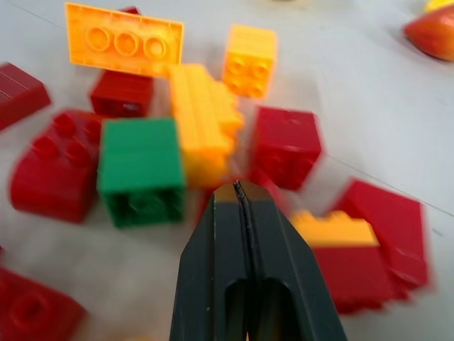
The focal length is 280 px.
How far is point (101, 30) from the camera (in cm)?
13.4
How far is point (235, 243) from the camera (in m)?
0.063
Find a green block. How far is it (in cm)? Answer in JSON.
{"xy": [140, 177], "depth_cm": 9.7}
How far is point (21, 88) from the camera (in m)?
0.134
